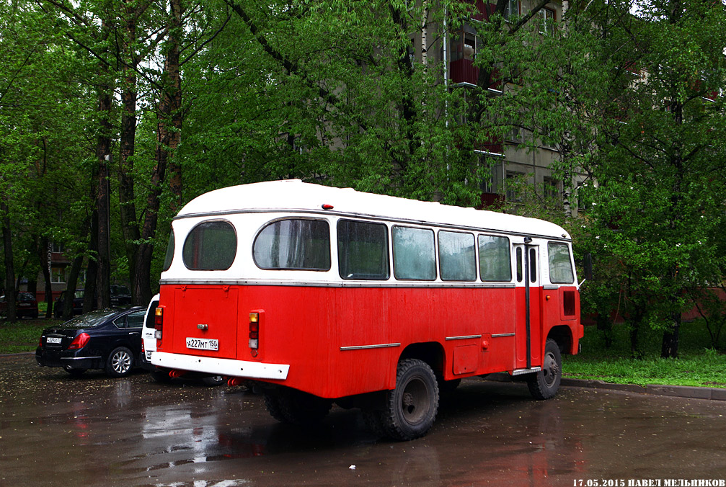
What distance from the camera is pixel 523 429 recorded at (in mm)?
9561

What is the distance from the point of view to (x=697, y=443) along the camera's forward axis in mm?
8463

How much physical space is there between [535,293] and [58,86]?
1841 centimetres

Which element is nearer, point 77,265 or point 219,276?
point 219,276

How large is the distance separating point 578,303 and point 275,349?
7.57 meters

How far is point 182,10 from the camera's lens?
74.7 ft

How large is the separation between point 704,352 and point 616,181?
6.56 metres

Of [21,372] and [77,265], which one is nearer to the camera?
[21,372]

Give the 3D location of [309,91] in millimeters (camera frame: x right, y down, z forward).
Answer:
(-1525, -4338, 20198)

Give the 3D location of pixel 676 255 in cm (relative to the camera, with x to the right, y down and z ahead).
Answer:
(708, 27, 1593)

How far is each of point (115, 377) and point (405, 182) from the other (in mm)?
8531

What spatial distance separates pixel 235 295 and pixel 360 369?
1664mm

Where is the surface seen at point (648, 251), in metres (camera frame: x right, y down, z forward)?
(6.42, 0.17, 15.87)

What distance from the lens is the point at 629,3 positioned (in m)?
19.4

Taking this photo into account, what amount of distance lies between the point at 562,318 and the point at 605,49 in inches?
431

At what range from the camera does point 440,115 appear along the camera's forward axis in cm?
1959

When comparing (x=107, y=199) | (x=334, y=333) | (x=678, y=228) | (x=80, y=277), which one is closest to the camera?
(x=334, y=333)

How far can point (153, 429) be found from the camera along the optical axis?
9.83 meters

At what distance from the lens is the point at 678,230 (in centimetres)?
1667

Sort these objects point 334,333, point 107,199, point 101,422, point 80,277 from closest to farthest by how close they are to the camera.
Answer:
point 334,333, point 101,422, point 107,199, point 80,277

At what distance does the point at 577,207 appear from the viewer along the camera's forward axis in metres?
17.9

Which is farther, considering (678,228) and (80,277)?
(80,277)

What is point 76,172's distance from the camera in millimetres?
36794
